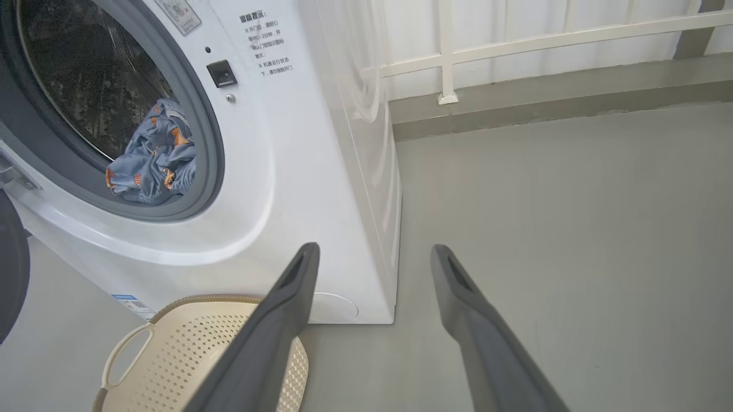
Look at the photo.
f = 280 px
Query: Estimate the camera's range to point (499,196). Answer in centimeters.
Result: Looks like 67.7 cm.
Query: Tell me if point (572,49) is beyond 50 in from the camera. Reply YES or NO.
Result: NO
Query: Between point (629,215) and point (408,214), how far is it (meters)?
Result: I get 0.450 m.
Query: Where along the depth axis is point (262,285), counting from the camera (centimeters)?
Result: Its depth is about 43.2 cm.
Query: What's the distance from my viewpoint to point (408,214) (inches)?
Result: Point (408,214) sits about 27.5 in away.
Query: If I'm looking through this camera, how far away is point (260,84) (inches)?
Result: Estimated at 9.4 in.
